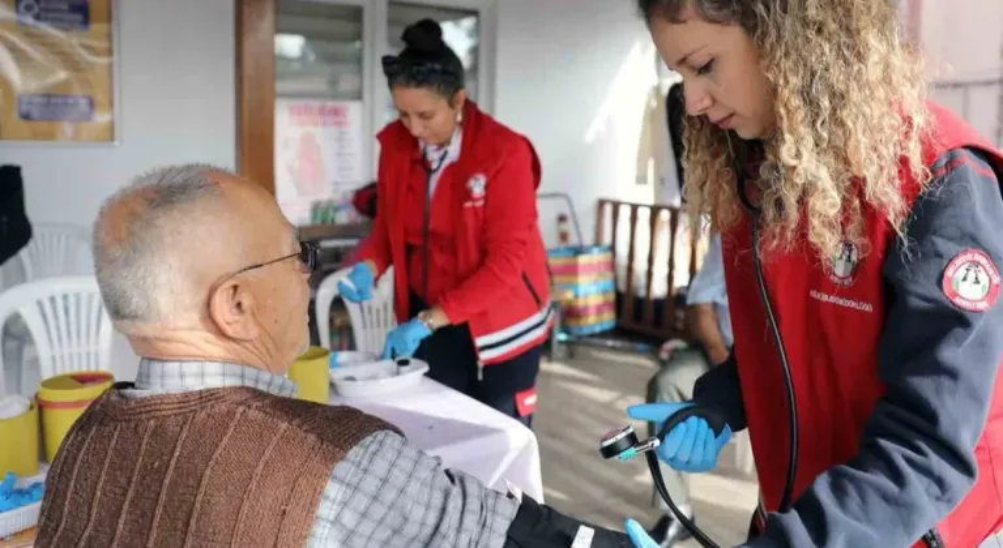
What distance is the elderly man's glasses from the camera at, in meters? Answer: 2.09
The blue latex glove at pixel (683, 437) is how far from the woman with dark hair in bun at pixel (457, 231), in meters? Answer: 1.25
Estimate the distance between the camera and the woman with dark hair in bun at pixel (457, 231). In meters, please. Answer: 3.35
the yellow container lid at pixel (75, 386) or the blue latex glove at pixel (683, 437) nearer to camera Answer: blue latex glove
